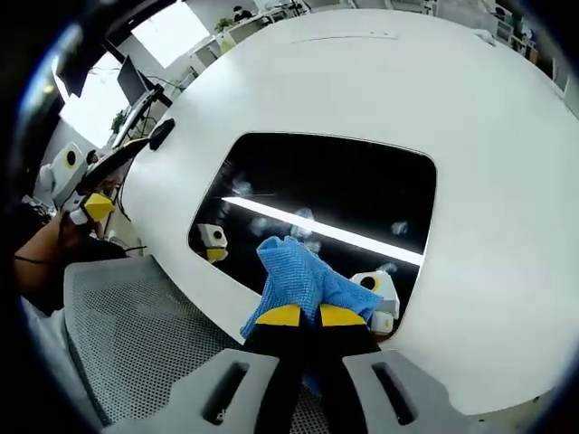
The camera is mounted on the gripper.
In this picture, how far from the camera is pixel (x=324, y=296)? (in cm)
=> 10.1cm.
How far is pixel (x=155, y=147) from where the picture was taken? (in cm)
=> Approximately 37.6cm.
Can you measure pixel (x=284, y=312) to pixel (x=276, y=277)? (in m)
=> 0.024m or so.
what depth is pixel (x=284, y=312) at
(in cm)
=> The depth is 8.9cm.
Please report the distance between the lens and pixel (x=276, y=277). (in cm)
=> It's 10.8cm away.
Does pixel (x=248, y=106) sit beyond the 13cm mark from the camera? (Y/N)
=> Y
